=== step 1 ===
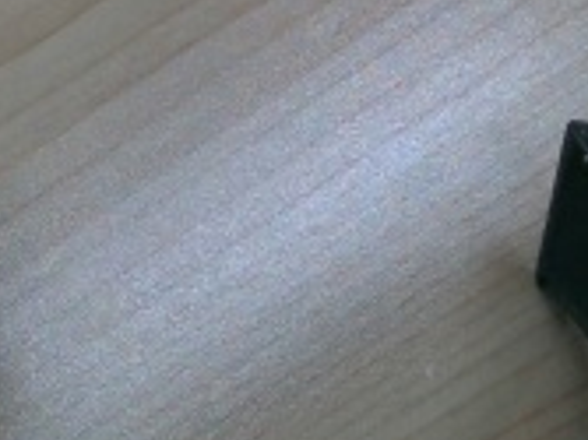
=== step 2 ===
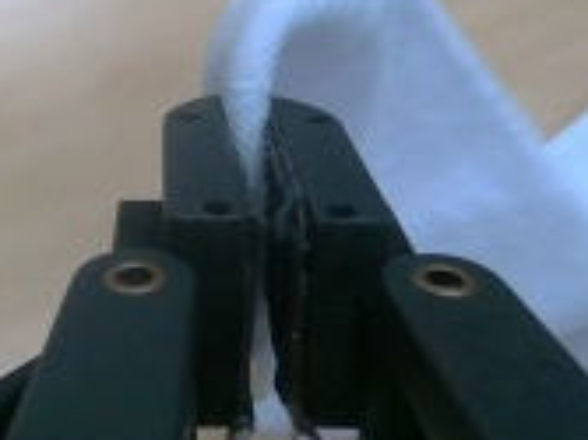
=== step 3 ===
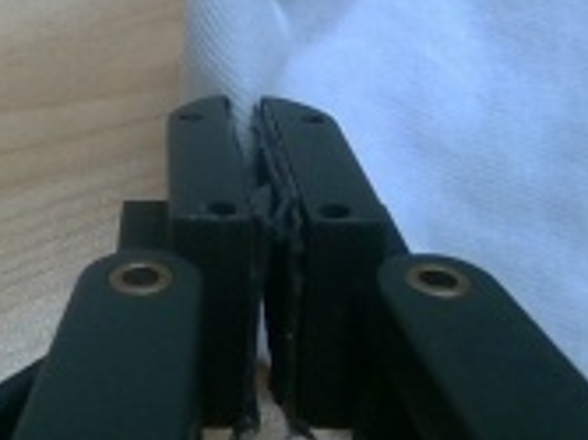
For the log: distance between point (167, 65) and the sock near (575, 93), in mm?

Around 77 mm.

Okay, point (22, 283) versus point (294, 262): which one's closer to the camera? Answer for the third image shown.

Point (294, 262).

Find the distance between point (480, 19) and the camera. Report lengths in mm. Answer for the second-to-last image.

Around 317 mm.

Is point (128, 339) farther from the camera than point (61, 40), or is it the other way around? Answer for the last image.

Point (61, 40).

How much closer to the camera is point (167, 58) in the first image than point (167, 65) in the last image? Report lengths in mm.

27 mm.

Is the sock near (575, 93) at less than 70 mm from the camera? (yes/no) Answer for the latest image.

No.

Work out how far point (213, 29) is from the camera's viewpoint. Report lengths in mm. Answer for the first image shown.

Around 118 mm.

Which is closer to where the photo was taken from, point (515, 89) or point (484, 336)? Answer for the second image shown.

Point (484, 336).

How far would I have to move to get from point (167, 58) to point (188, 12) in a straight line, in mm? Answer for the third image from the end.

Around 9 mm.

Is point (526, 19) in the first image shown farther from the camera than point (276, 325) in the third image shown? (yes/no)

Yes.

